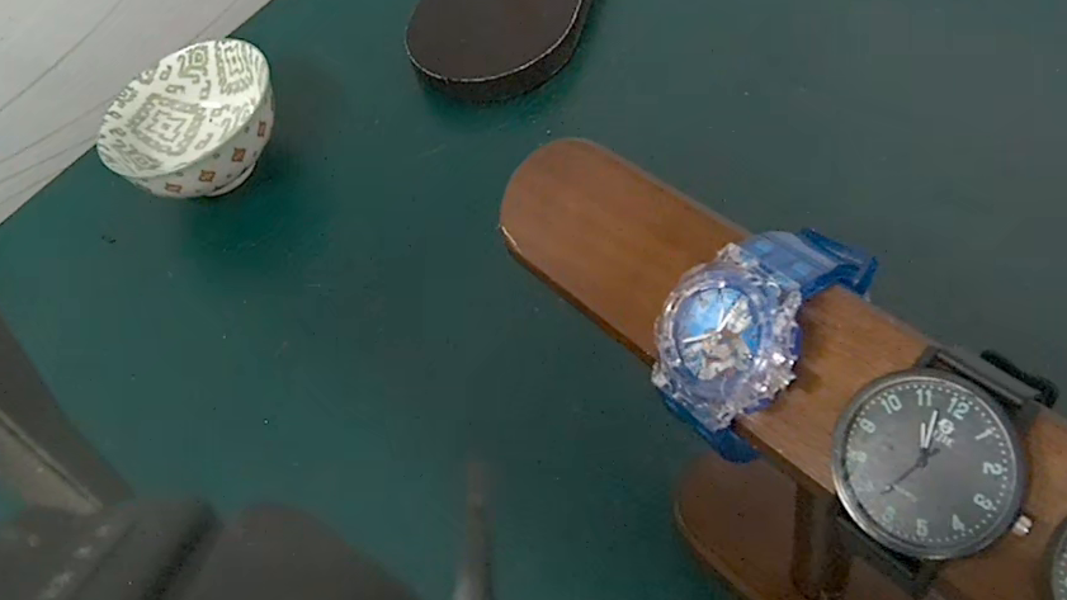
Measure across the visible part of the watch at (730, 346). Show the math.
Actual span: about 6.3 cm
Edges: (683, 417), (810, 231)
Apparent span = sqrt((810 - 683)^2 + (417 - 231)^2) = 225 px
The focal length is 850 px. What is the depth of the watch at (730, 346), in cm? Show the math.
Depth = focal length * actual span / apparent span = 850 * 6.3 / 225 = 23.8 cm
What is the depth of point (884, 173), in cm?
45.0
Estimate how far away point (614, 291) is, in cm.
25.8
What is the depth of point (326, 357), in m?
0.475
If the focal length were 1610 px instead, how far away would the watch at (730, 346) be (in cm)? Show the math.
Depth = focal length * actual span / apparent span = 1610 * 6.3 / 225 = 45.1 cm
